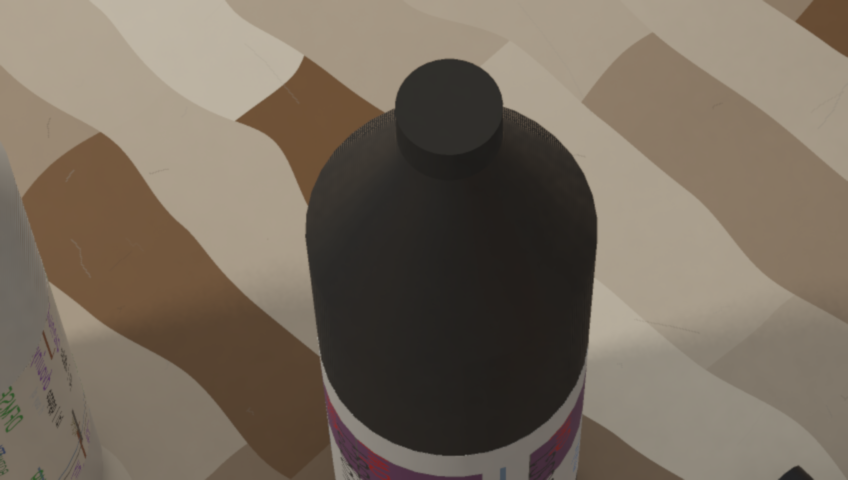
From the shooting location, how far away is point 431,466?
3.086 feet

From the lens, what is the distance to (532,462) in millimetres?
959

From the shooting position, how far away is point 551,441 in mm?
957

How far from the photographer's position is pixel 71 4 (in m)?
1.181

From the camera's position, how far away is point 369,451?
95.4 centimetres

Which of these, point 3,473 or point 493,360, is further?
point 3,473

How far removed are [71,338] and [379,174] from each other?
311 millimetres

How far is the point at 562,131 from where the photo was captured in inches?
45.38

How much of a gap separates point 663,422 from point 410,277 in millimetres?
279

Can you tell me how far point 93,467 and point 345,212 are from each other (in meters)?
0.255

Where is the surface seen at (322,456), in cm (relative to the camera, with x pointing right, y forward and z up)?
(-3.8, 109.7, -8.1)

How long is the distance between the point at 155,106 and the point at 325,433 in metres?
0.156

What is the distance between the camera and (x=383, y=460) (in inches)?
37.50

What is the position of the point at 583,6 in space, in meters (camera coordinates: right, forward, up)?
(0.064, 1.176, 0.094)

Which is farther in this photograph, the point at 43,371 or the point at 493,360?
the point at 43,371

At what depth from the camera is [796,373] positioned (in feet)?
3.634

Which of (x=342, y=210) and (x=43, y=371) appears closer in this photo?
(x=342, y=210)

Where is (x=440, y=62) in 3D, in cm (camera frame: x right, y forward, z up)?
(0.5, 81.4, 4.9)

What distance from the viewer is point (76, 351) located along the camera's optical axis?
111.6cm

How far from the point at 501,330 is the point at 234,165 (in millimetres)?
313

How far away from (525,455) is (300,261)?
0.209 meters
